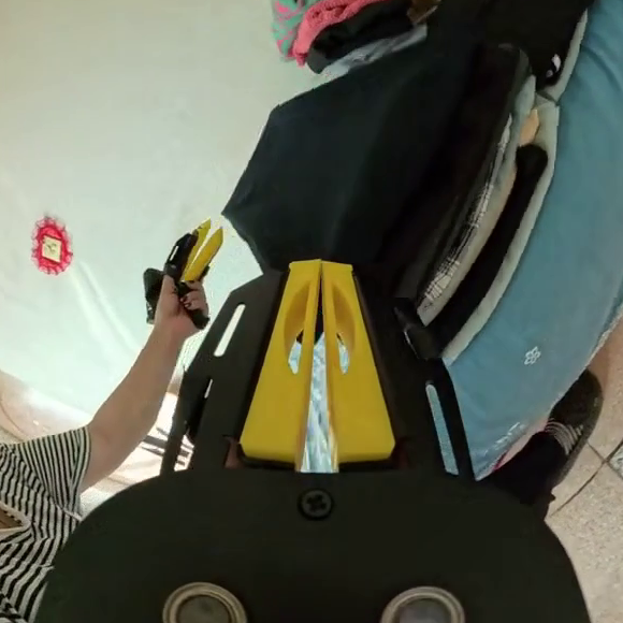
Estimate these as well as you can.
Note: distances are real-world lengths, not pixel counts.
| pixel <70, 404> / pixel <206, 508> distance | 9.3 feet |
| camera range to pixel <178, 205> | 4.0 feet |
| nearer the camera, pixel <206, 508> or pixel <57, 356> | pixel <206, 508> |
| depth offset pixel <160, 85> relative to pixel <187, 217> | -1.2 feet |
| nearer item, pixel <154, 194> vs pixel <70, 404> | pixel <154, 194> |
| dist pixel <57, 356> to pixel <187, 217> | 4.8 feet |
